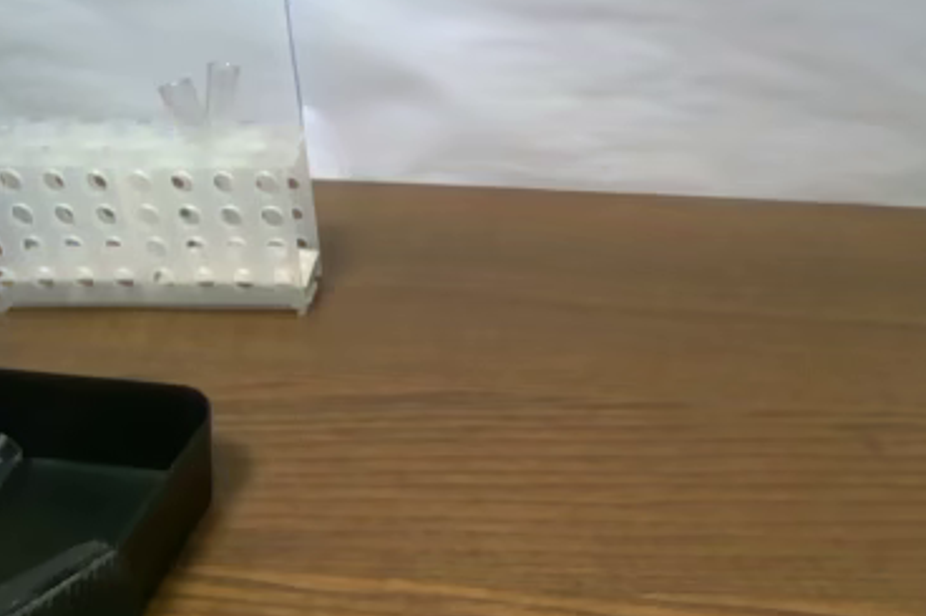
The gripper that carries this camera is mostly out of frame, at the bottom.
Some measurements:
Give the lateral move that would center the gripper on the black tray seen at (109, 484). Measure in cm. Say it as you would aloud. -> eighteen centimetres left
